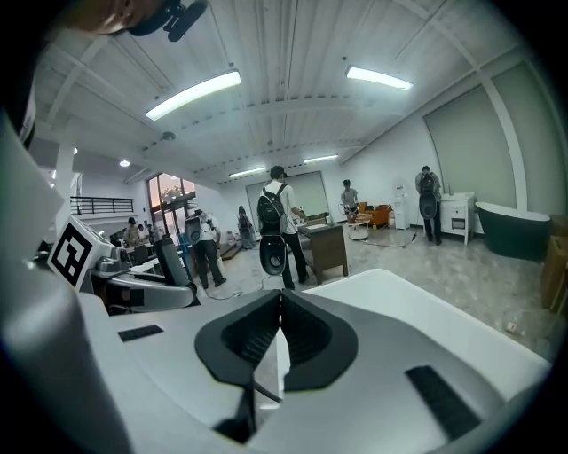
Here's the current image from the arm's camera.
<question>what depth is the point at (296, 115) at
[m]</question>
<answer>2.22</answer>
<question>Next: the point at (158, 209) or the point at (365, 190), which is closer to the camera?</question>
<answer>point at (365, 190)</answer>
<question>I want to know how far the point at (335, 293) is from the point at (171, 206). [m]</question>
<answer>8.24</answer>
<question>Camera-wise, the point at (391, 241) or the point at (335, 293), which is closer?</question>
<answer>point at (335, 293)</answer>
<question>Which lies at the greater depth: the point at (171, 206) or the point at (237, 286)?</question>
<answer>point at (171, 206)</answer>
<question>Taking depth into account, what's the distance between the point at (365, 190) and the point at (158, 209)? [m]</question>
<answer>10.08</answer>
